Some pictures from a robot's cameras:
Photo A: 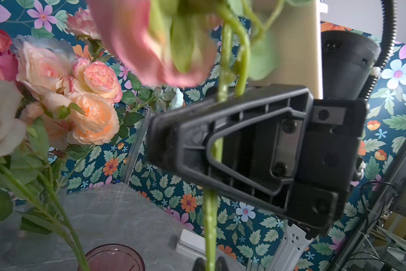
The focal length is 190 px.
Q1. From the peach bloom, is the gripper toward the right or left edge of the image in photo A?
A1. right

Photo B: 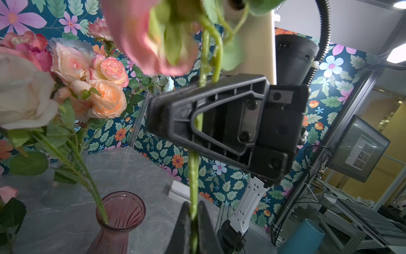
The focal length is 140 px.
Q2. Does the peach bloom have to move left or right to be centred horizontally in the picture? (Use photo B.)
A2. right

